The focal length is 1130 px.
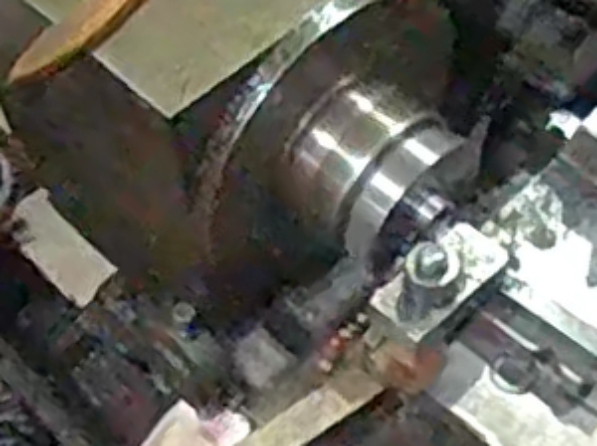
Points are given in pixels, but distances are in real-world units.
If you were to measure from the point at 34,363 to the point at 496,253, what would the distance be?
377 mm

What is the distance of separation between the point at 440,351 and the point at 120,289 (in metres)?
0.287

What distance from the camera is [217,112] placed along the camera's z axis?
43.3 cm

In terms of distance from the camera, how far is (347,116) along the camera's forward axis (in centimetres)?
46.7

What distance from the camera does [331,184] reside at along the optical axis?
0.470 m

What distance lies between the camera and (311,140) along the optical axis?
0.470 metres

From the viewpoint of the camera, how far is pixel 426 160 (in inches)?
18.22

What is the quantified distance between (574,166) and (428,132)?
0.084m

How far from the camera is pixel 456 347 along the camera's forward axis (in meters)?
0.467

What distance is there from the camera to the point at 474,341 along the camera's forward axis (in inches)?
18.34

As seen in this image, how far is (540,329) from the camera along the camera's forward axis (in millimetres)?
457

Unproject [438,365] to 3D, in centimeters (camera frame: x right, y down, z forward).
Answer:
(5.8, 5.9, 46.8)

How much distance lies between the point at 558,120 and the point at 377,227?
0.105 metres

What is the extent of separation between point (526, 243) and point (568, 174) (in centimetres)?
4.2

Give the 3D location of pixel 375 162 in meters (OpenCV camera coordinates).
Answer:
(0.031, -0.025, 0.460)

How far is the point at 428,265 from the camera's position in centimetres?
42.4

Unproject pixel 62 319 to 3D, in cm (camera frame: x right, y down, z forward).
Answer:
(-15.2, 6.2, 72.3)
